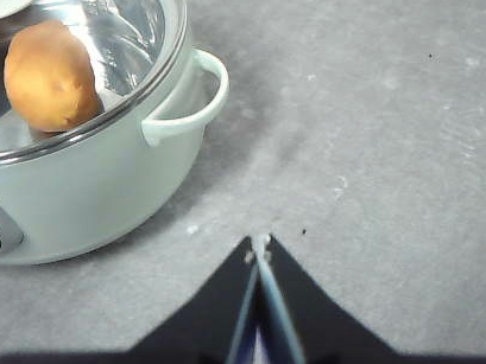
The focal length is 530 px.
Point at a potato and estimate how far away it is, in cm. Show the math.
Pixel: (48, 65)
Edge pixels: (7, 90), (91, 65)
Size in the image = √((91 − 7)² + (90 − 65)²) = 88 px
Actual size ≈ 5.9 cm
Depth = focal length × actual size / size in the image = 530 × 5.9 / 88 = 35.5 cm
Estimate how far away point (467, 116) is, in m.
0.48
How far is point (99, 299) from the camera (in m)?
0.38
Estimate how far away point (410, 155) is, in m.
0.46
